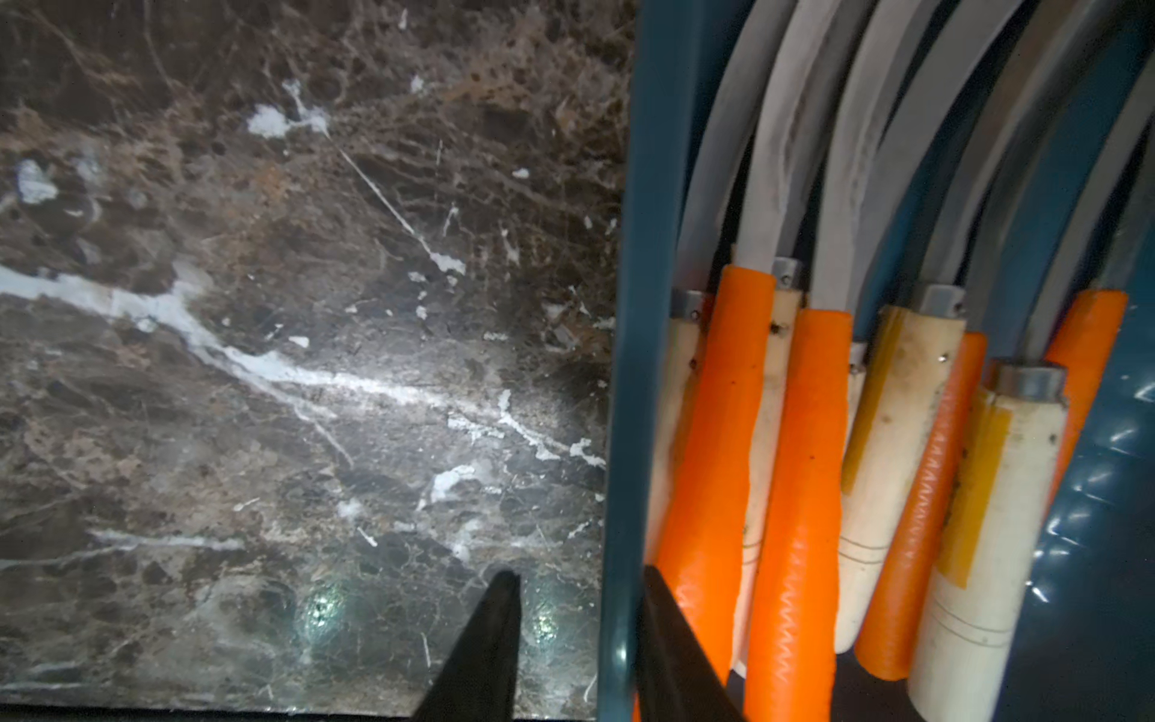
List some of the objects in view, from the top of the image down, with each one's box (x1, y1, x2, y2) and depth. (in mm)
orange handled sickle: [742, 0, 877, 722], 120 mm
orange handled sickle: [854, 332, 986, 680], 154 mm

